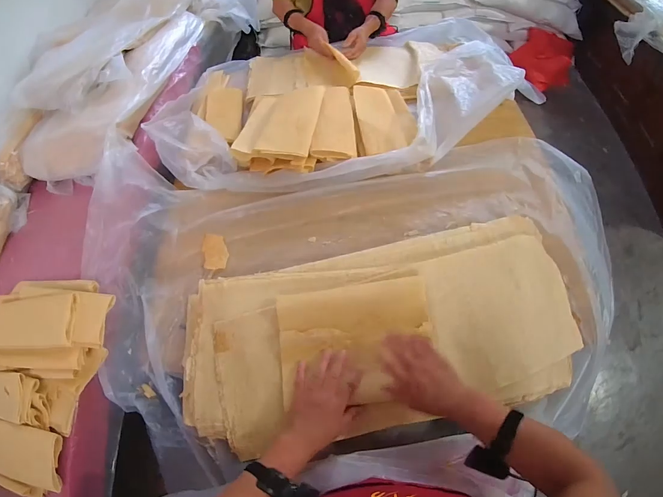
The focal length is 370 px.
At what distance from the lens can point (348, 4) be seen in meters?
1.136

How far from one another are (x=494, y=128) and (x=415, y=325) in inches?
23.24

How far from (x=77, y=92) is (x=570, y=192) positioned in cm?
127.9

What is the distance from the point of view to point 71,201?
2.438ft

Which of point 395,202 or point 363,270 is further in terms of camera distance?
point 395,202

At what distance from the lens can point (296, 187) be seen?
2.625ft

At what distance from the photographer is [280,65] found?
1.048 meters

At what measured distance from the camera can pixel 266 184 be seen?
808 millimetres

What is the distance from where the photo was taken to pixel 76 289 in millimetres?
556

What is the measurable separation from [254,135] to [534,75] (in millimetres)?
1596

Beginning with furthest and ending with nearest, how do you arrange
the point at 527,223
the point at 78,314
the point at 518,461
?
the point at 527,223, the point at 78,314, the point at 518,461

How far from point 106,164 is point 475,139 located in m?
0.850

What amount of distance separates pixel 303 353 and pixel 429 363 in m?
0.213

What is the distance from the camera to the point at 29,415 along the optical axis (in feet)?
1.441

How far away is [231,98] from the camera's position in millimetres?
997

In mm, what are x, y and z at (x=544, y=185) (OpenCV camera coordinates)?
(530, -153, 792)

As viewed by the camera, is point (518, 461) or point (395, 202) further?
point (395, 202)

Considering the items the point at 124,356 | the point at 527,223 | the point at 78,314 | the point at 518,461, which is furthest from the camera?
the point at 527,223

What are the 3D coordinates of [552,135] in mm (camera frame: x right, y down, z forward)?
(1053, -522, 1445)

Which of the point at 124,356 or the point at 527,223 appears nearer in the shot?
the point at 124,356

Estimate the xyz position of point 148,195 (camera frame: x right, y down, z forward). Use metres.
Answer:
(-0.376, -0.112, 0.690)

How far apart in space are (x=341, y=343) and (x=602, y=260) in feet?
2.154

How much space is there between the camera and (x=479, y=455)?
461mm
